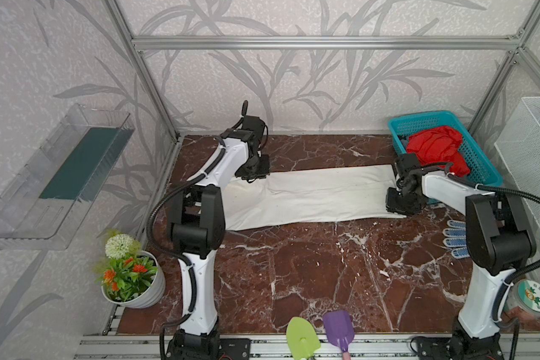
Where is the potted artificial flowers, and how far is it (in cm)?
(129, 276), 71.5 cm
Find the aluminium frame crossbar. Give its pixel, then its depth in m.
(139, 43), 0.958 m
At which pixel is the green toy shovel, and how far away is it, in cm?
(302, 341), 75.9 cm
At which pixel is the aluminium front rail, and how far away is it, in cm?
(97, 355), 76.5 cm
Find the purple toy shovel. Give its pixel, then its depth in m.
(340, 327), 0.783 m
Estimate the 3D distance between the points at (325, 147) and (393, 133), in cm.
25.9
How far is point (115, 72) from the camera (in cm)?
92.7
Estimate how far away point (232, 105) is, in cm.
118.3
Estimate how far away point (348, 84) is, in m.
1.123
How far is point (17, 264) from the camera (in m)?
0.616
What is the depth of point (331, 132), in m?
1.287
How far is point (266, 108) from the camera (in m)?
1.202
